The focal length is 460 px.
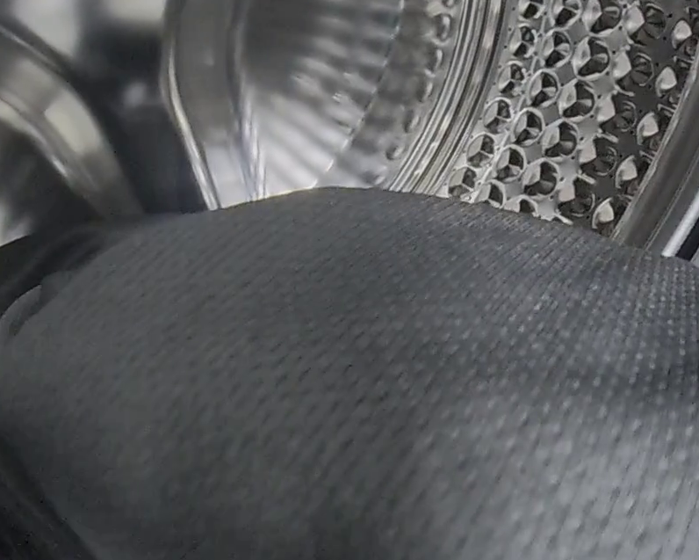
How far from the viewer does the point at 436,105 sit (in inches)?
13.18

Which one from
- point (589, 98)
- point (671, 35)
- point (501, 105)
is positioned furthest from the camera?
point (501, 105)

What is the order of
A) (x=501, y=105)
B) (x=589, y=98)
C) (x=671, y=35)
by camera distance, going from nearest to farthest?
(x=671, y=35)
(x=589, y=98)
(x=501, y=105)

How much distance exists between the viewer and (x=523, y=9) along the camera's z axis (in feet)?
0.880

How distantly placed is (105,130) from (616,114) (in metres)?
0.265

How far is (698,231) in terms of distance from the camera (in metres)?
0.106

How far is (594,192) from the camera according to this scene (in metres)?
0.236

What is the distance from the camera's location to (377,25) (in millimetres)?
287

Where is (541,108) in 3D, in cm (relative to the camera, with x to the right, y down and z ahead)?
(11.9, -11.2, 26.9)

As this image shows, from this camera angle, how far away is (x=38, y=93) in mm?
188

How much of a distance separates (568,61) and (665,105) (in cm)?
7.1

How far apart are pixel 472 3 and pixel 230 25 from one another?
0.185m

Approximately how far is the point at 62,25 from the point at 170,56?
5.3 centimetres

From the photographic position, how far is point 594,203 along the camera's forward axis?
235 millimetres

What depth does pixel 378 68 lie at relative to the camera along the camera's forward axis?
306 mm

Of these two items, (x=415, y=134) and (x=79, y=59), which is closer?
(x=79, y=59)

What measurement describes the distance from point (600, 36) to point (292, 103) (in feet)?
0.602

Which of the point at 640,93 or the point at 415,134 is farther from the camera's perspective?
the point at 415,134

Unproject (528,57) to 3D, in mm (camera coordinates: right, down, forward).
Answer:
(113, -149, 274)

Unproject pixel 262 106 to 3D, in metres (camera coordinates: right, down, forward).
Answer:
(-0.051, -0.100, 0.258)

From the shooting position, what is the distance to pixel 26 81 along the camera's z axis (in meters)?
0.183

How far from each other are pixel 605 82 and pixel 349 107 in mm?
164

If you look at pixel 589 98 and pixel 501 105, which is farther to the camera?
pixel 501 105
